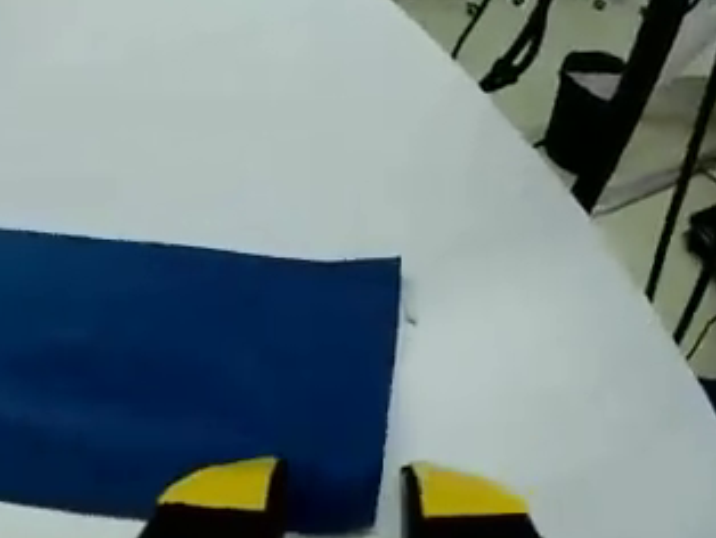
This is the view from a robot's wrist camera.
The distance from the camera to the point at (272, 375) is 5.8 in.
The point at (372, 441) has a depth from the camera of 5.3 in.
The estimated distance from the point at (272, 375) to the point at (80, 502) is 3.0 in.
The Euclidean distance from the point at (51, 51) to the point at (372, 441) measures 14.3 in.
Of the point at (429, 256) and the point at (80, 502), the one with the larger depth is the point at (429, 256).
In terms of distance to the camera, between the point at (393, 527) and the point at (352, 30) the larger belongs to the point at (352, 30).
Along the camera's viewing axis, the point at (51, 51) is 11.5 in out.
